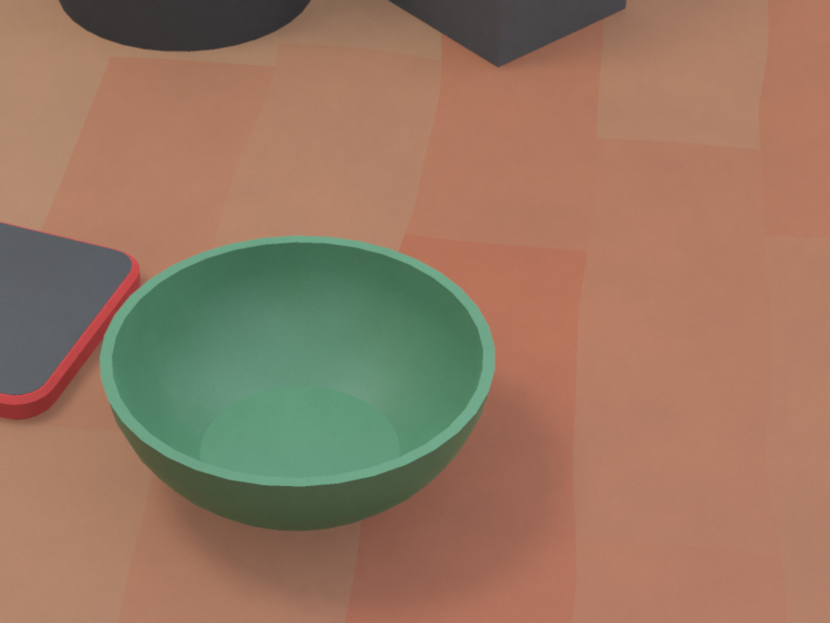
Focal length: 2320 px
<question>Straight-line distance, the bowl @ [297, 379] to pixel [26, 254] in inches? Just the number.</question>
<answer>3.7</answer>
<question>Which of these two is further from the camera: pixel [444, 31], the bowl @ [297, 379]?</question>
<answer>pixel [444, 31]</answer>
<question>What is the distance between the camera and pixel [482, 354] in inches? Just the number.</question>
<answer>22.9</answer>
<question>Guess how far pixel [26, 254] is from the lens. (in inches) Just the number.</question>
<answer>25.9</answer>
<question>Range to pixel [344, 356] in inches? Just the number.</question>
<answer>24.4</answer>
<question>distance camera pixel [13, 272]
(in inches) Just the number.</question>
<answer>25.6</answer>
